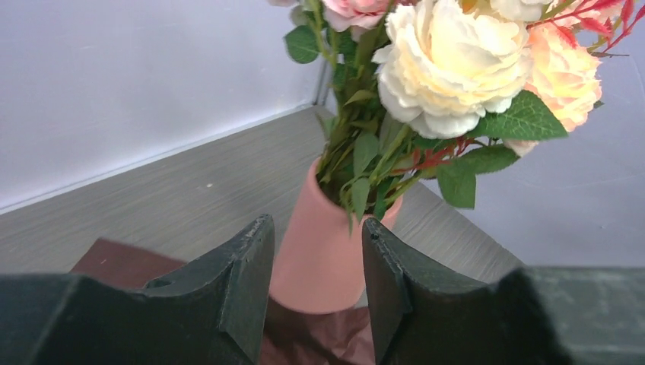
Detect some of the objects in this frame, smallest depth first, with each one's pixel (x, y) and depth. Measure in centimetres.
1. artificial flower bouquet: [451, 92], 14.1 cm
2. pink vase: [318, 268], 31.0 cm
3. brown cloth: [342, 338], 36.0 cm

